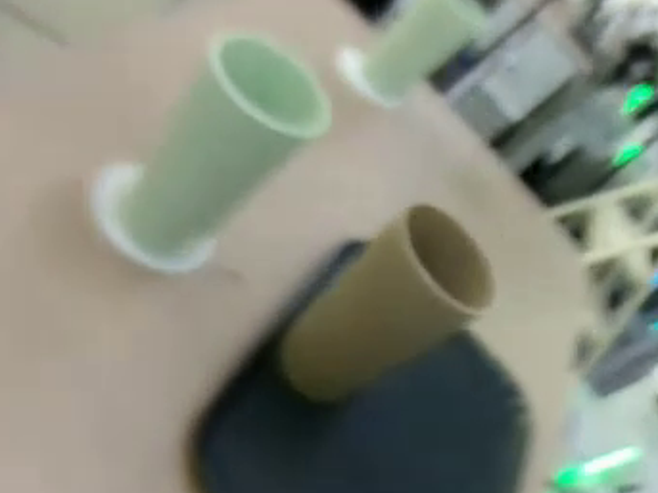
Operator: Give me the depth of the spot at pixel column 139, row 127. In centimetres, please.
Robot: 57.8
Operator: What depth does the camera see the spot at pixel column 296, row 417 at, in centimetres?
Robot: 49.8
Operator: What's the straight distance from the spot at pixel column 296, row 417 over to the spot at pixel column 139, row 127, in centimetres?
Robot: 27.6
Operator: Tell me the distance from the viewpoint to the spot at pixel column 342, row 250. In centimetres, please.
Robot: 63.6
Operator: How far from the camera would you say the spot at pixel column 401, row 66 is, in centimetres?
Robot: 85.3
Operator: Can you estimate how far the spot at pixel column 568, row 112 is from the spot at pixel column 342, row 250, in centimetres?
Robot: 198.2
